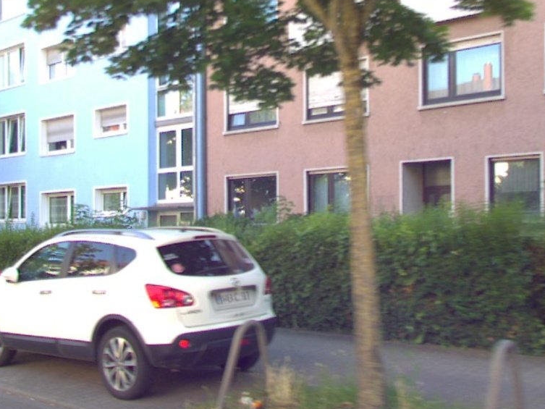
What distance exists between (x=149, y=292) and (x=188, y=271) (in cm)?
41

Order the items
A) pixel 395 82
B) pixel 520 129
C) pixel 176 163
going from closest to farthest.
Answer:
1. pixel 520 129
2. pixel 395 82
3. pixel 176 163

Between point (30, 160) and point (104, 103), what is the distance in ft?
16.2

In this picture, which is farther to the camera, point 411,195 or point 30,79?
point 30,79

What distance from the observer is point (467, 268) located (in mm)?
8947

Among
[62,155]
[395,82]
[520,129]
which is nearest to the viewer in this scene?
[520,129]

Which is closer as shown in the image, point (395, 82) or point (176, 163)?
point (395, 82)

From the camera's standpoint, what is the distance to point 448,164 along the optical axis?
18393 mm

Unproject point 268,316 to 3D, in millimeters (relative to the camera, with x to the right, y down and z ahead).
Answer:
(-48, 1105, 7308)

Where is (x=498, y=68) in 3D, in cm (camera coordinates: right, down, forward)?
(524, -308, 1721)

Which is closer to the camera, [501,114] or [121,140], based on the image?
[501,114]

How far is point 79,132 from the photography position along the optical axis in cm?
2627

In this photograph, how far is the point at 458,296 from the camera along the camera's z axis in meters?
8.99

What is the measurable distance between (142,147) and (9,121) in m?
8.59

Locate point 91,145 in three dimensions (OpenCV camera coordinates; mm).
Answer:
(-6540, -2070, 25792)

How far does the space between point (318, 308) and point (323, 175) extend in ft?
30.7

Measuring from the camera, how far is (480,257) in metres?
8.84

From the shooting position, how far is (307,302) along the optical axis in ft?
34.1

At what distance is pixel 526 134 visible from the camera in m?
16.2

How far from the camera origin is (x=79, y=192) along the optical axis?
2617 centimetres

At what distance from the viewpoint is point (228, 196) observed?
862 inches

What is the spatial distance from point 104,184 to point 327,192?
9.23 metres

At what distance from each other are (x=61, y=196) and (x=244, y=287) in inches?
839
